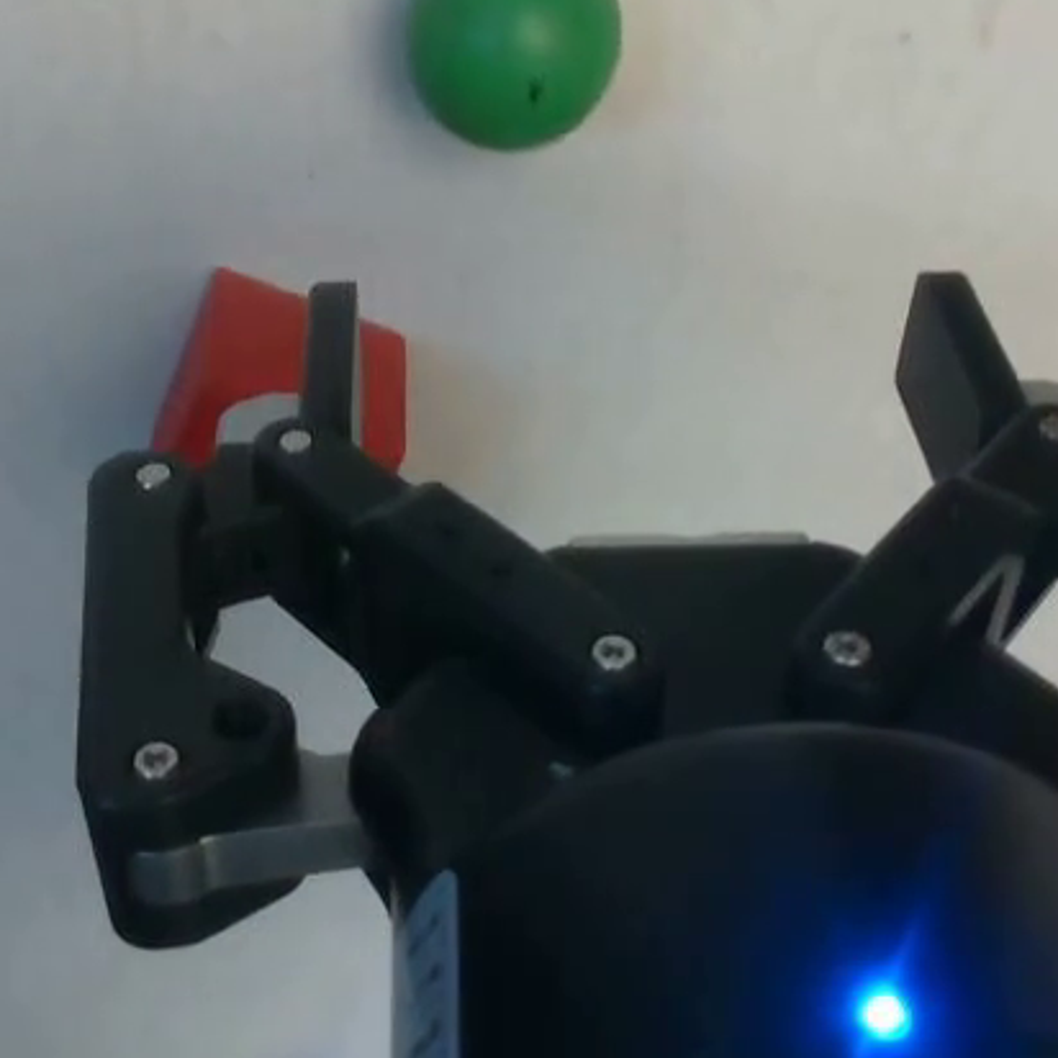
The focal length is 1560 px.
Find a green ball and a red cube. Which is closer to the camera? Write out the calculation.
Green ball: pixel (512, 29), depth ~ 30.2 cm
Red cube: pixel (237, 363), depth ~ 34.6 cm
Comparison: 30.2 < 34.6
Closer to the camera: green ball
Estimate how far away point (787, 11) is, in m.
0.340
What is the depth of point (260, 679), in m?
0.459
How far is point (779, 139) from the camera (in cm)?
35.8
